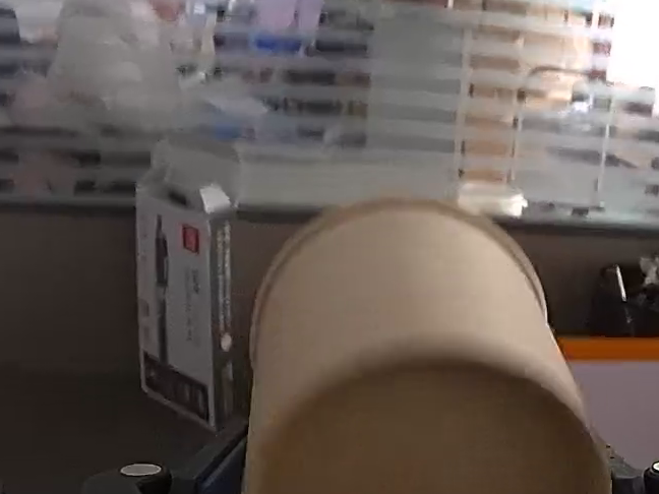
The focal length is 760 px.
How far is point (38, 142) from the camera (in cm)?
46.0
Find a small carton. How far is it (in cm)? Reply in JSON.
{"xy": [187, 349], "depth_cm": 45.9}
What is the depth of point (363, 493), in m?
0.095
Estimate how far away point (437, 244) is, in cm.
12.0
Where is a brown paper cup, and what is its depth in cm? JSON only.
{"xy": [424, 459], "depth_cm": 9.5}
